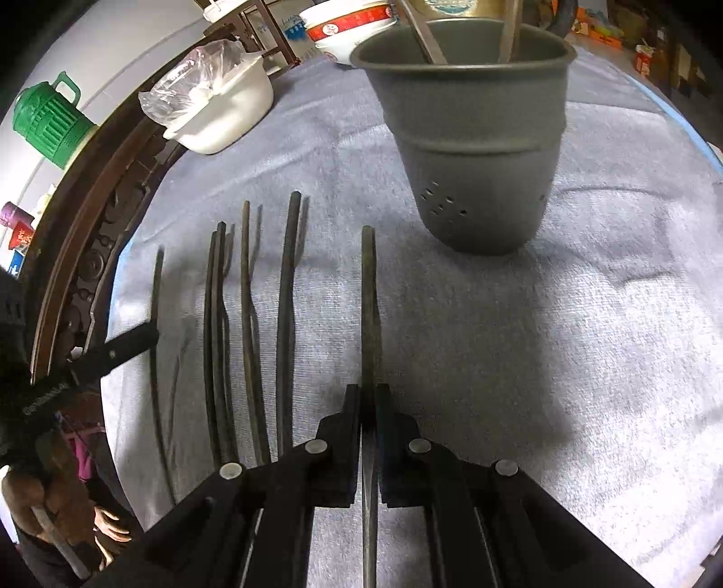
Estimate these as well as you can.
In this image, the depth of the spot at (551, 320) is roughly 10.8 cm.
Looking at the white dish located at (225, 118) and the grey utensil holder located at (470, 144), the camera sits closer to the grey utensil holder.
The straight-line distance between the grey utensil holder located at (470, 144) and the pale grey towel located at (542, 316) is 8.3 cm.
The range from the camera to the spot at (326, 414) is 13.3 cm.
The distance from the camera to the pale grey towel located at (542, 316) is 11.0 cm.
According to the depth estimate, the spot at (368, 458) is 11.7 cm from the camera.
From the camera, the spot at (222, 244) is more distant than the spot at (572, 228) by 8.9 cm.
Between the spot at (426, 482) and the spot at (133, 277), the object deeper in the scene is the spot at (133, 277).
